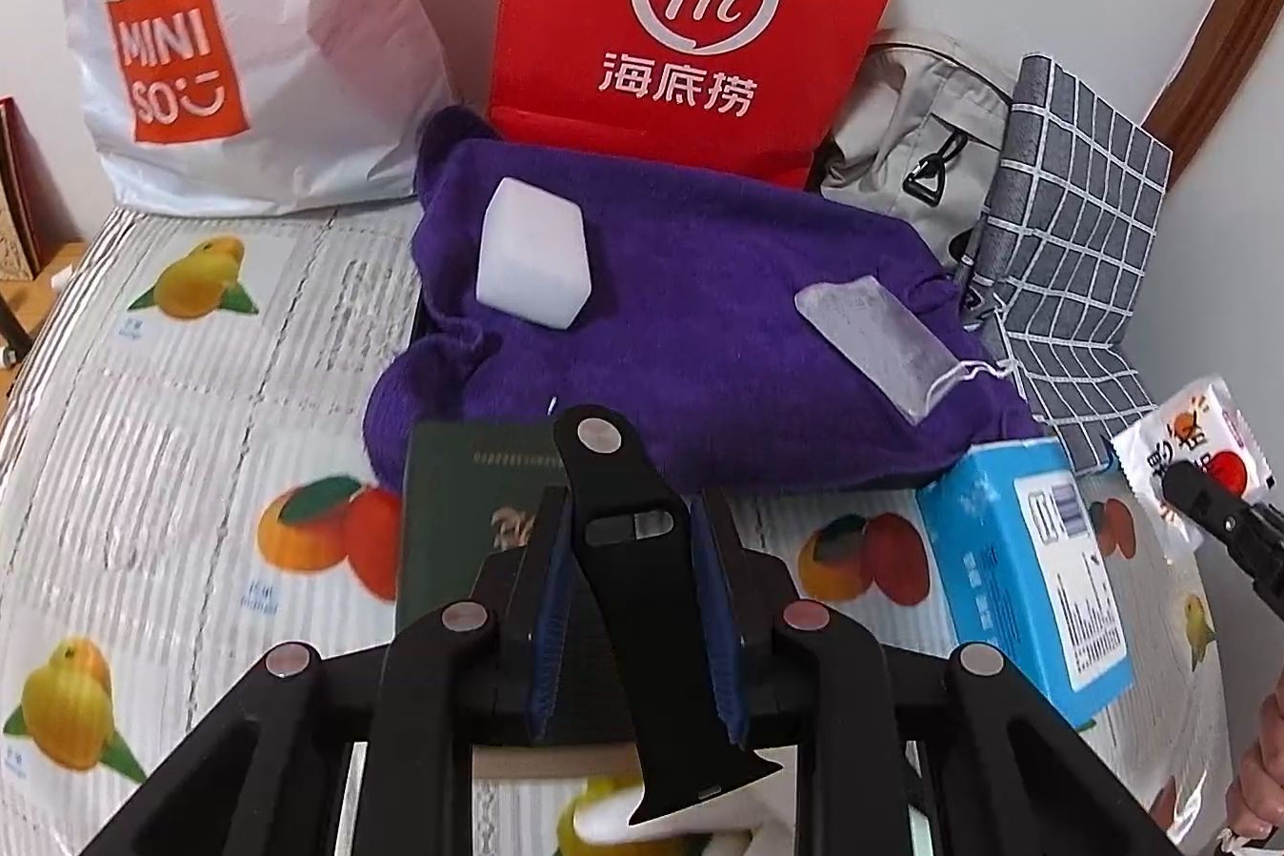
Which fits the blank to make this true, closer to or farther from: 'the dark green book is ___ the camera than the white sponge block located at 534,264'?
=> closer to
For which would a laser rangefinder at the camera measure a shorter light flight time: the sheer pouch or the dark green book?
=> the dark green book
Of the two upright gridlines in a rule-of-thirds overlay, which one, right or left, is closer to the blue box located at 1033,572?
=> right
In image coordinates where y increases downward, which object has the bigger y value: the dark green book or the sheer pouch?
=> the dark green book
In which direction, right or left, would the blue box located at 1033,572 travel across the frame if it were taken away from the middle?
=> right
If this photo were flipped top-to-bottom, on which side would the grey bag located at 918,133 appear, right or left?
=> right
